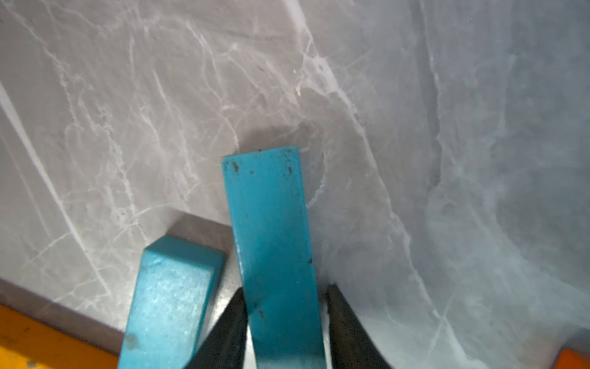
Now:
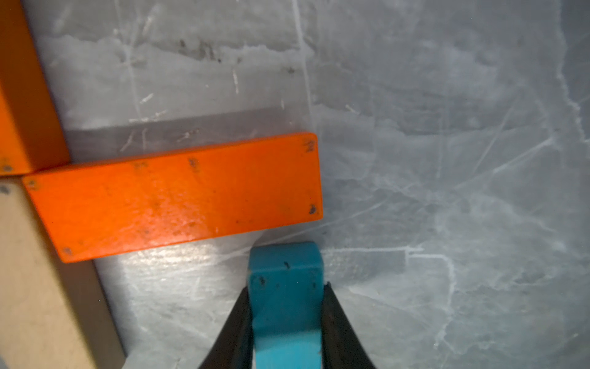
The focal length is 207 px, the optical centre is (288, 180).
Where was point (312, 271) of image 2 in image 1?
moved
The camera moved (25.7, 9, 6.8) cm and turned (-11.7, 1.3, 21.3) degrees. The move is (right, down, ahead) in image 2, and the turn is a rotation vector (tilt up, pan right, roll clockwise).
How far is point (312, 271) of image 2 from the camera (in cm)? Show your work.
In image 1: it moved, so can't triangulate
Estimated depth ≈ 7.9 cm
